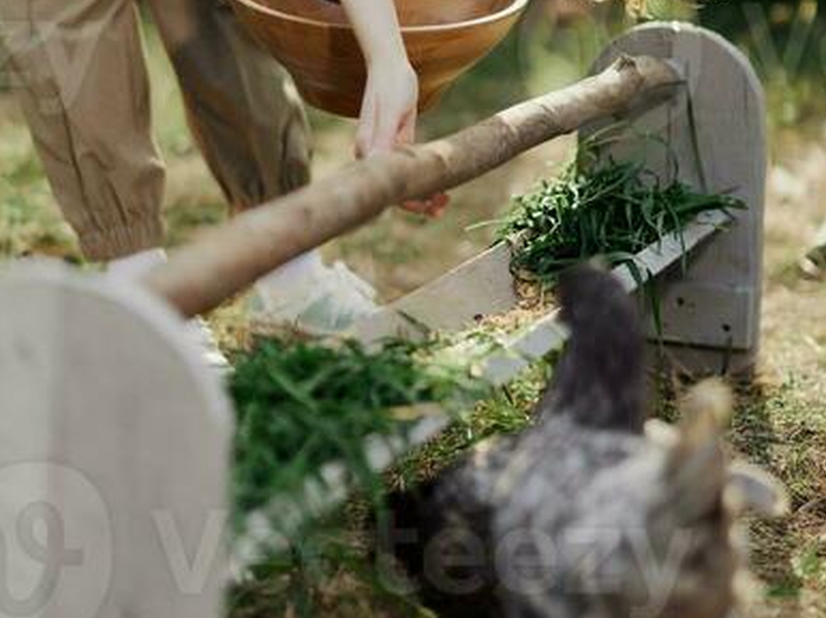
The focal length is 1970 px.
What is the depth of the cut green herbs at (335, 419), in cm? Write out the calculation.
Opposite edges: (231, 487), (464, 365)
Real size ~ 27.2 cm
Size in pixels = sqrt((464 - 231)**2 + (487 - 365)**2) = 263 px
Distance from the camera = focal length * real size / size in pixels = 1970 * 27.2 / 263 = 203.7 cm
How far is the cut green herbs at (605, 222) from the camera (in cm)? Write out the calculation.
Opposite edges: (531, 286), (726, 194)
Real size ~ 31.3 cm
Size in pixels = sqrt((726 - 531)**2 + (286 - 194)**2) = 216 px
Distance from the camera = focal length * real size / size in pixels = 1970 * 31.3 / 216 = 285.5 cm
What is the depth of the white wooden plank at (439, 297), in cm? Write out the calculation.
Opposite edges: (357, 337), (510, 260)
Real size ~ 23.0 cm
Size in pixels = sqrt((510 - 357)**2 + (337 - 260)**2) = 171 px
Distance from the camera = focal length * real size / size in pixels = 1970 * 23.0 / 171 = 265.0 cm
